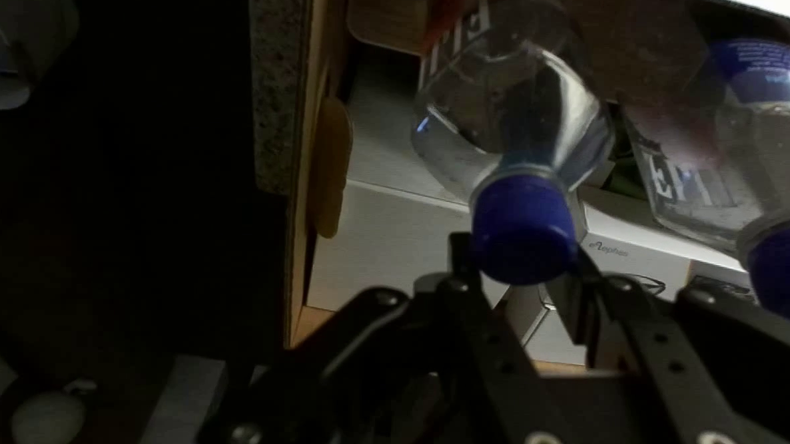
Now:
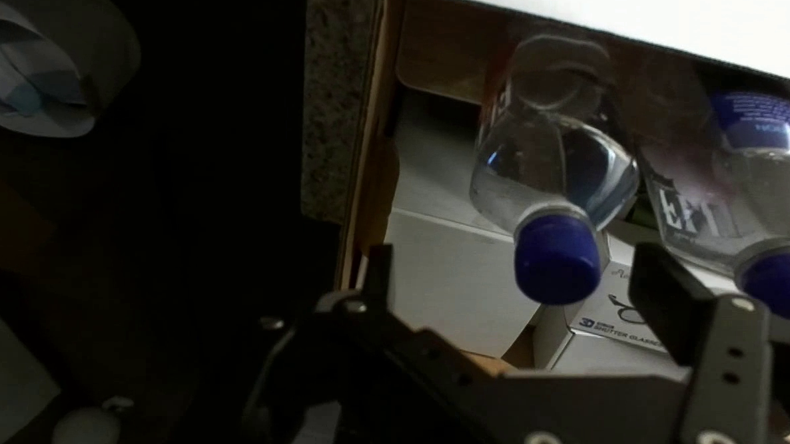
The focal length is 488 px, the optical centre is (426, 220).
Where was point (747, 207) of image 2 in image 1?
[754, 172]
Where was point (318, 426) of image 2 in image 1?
hidden
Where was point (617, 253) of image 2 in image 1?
[595, 225]
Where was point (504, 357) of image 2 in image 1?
hidden
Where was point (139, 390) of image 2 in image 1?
[102, 373]
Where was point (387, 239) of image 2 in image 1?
[343, 216]
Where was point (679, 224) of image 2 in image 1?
[669, 193]
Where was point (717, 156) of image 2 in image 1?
[722, 113]
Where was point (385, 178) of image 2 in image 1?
[337, 146]
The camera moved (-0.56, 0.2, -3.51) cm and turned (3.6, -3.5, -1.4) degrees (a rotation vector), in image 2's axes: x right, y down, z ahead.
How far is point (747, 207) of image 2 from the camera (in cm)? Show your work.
Match in image 1: (754, 172)
Lens distortion: small
Without the rotation = (754, 172) rotated by (-3.6, 3.5, 1.4) degrees = (799, 210)
Disparity in x = 799 - 747 = 52 px
Pixels from centre = 799 - 426 = 373 px
Depth = (focal length · move right - pixels from centre · move ahead) / disparity = (488 · (-0.56) - 373 · (-3.51)) / 52 = (-273.28 - (-1309.23)) / 52 = 1035.95 / 52 = 19.9 cm
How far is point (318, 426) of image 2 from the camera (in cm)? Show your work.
Match in image 1: hidden, so can't triangulate
Estimated depth ≈ 300.1 cm
